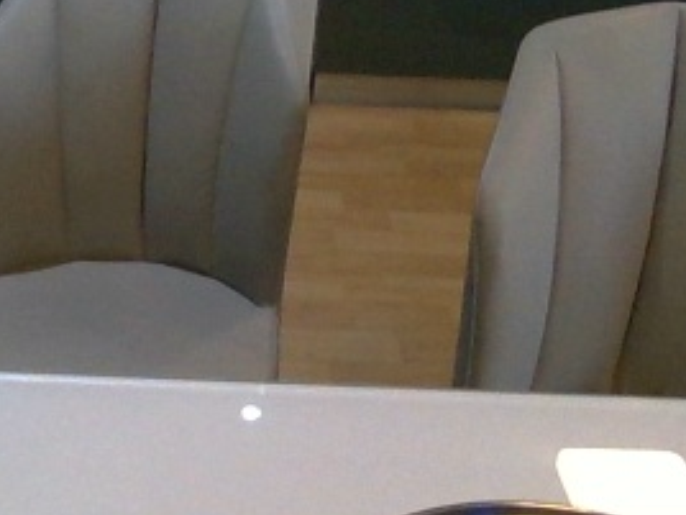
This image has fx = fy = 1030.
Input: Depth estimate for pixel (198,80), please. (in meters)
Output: Roughly 1.421 m.
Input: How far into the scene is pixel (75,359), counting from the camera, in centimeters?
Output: It's 127.5 cm away.
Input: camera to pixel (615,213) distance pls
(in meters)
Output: Its depth is about 1.178 m.
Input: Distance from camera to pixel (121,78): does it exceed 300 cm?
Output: no
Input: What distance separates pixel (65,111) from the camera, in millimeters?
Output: Estimated at 1441 mm.
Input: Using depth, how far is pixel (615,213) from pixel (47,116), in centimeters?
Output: Close to 77.2 cm.
